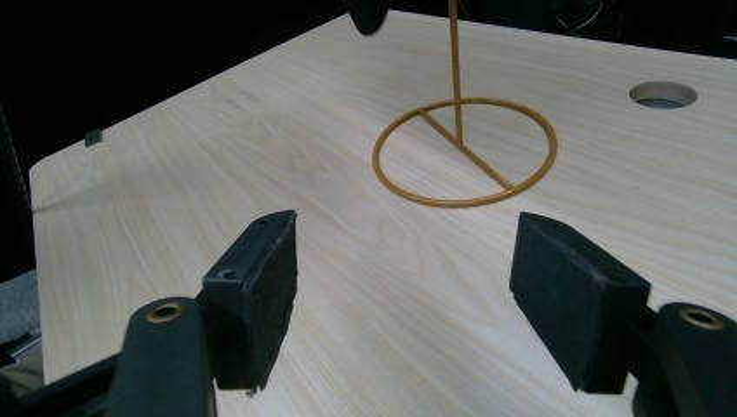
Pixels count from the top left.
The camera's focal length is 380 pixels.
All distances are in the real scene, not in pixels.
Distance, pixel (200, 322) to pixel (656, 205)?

295 millimetres

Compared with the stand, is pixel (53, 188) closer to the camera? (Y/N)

N

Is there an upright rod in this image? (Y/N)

Y

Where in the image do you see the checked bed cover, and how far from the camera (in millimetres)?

I can't see the checked bed cover here.

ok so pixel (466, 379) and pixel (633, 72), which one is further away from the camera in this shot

Pixel (633, 72)

